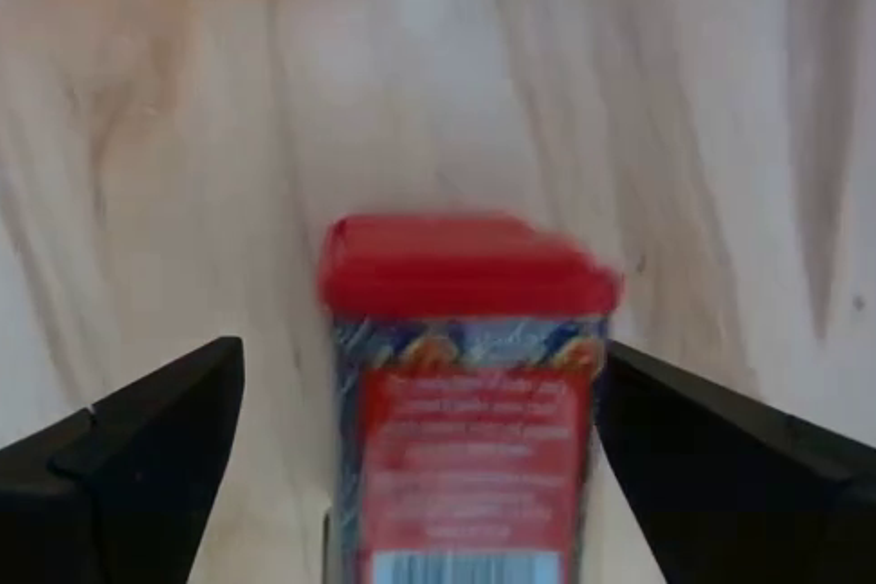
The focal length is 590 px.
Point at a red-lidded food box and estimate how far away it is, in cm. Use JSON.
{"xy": [465, 395], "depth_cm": 8.9}
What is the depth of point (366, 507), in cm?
9.3
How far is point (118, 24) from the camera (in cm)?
13.9
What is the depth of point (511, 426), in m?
0.090
